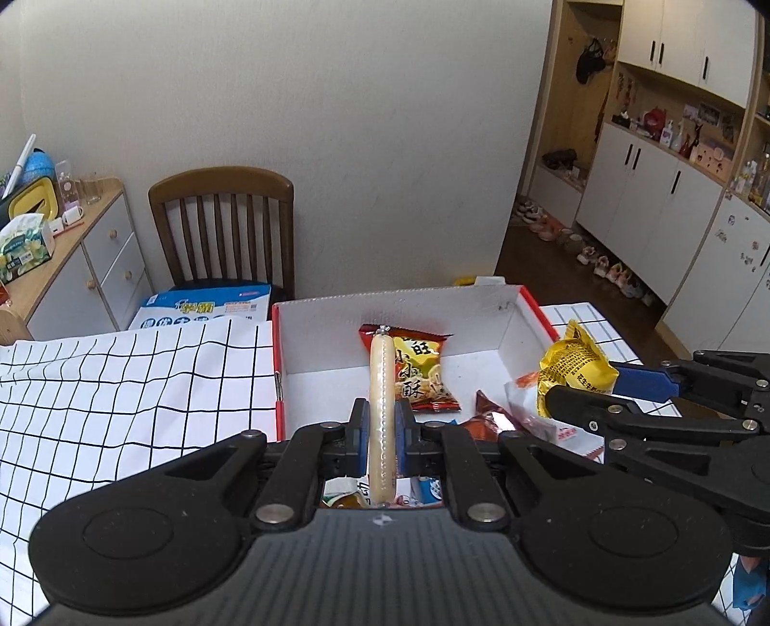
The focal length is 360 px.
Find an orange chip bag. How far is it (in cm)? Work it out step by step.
Position in the image: (418, 350)
Endpoints: (419, 331), (428, 411)
Size in the image = sqrt((428 - 419)**2 + (411 - 331)**2) = 81 px
Physical size ~ 8.5 cm
Depth = focal length * physical size / size in the image = 360 * 8.5 / 81 = 37.8 cm
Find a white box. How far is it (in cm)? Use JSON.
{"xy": [501, 333], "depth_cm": 43.7}
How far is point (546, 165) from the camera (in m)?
2.482
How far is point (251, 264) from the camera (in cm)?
102.2
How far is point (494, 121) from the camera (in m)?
0.956
